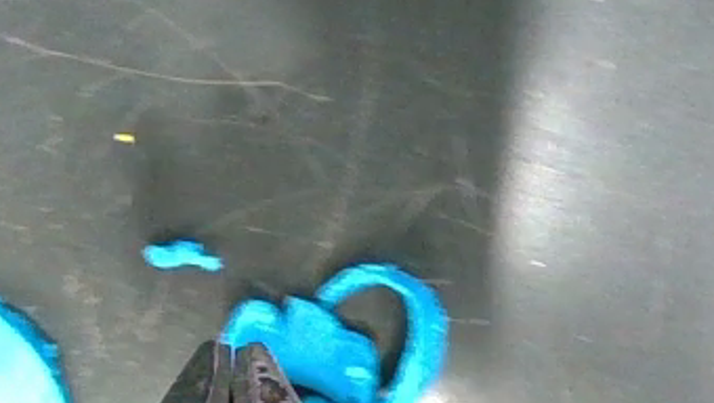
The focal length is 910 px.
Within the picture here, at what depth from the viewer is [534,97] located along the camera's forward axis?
0.202 metres

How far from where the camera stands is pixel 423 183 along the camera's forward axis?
0.675 ft

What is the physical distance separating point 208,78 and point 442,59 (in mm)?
51

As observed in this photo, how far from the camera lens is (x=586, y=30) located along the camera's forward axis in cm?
20.0

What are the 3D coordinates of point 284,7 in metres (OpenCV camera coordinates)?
(-0.016, -0.042, 0.200)

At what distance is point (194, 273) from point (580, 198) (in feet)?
0.289

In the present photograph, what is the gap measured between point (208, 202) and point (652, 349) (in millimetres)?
105

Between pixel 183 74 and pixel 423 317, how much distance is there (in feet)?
0.253

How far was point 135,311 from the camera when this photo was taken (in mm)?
213

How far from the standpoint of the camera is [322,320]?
20.9 centimetres

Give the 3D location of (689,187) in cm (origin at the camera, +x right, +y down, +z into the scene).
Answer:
(7.0, -0.3, 20.5)

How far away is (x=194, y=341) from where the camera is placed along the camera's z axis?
214 mm

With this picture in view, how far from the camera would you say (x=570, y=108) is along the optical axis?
0.202m

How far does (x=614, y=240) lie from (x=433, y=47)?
0.058 m

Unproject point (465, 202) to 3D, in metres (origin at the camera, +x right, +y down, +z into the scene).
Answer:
(0.023, 0.001, 0.206)

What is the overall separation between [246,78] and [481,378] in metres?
0.087

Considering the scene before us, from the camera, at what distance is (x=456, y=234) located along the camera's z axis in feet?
0.681

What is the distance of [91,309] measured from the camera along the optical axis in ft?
0.699
